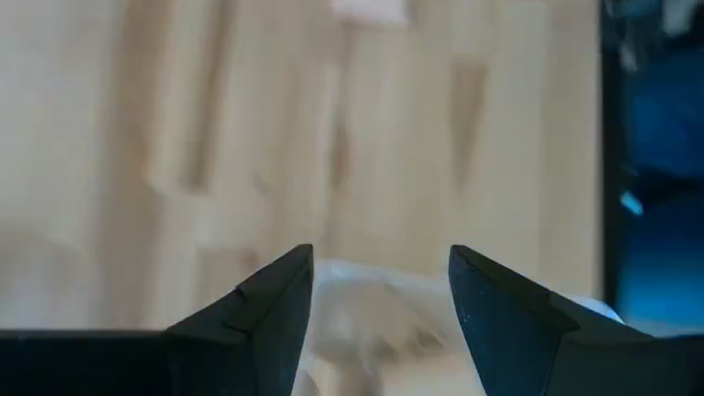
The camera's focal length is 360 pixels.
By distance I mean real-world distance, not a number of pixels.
The distance of pixel (260, 158) from pixel (268, 167) is about 1.0 cm.
Looking through the camera, pixel (646, 90) is about 30.4 cm away.
The range from the camera to pixel (351, 364) is 24.2 cm.
The depth of pixel (175, 108) is 27.0 cm.
Along the camera's viewing axis, pixel (376, 119) is 28.5 cm out.
The distance of pixel (483, 147) from pixel (376, 119) is about 9.1 cm.
The distance between the lens and pixel (260, 158) is 27.2 cm.
